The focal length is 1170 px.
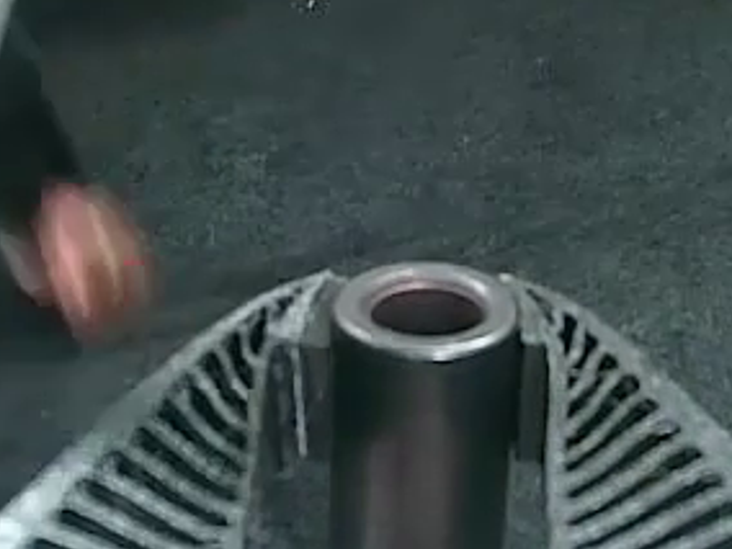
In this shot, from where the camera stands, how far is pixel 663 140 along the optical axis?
0.240m

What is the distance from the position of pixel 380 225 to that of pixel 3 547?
0.165 meters

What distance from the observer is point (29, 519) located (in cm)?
9.5

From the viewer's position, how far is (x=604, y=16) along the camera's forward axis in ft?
0.857

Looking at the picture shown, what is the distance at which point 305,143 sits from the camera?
27.1 cm

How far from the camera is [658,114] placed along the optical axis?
24.3cm

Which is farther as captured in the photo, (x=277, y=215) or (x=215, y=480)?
(x=277, y=215)

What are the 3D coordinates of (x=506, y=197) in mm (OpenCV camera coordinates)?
(30, -16, 246)

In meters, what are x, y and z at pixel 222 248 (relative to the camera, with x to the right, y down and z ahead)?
(-0.032, -0.006, 0.263)

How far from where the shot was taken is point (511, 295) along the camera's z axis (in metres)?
0.128

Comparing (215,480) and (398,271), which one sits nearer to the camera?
(215,480)

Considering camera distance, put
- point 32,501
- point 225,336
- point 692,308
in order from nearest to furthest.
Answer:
point 32,501 → point 225,336 → point 692,308

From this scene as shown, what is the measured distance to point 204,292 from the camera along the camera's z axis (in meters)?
0.259

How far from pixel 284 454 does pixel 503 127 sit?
151 mm

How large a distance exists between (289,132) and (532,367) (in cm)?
16.0

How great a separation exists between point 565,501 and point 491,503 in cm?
3.0

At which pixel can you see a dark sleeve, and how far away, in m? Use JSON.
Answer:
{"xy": [423, 436], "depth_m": 0.123}

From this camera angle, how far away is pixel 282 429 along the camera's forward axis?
0.119m
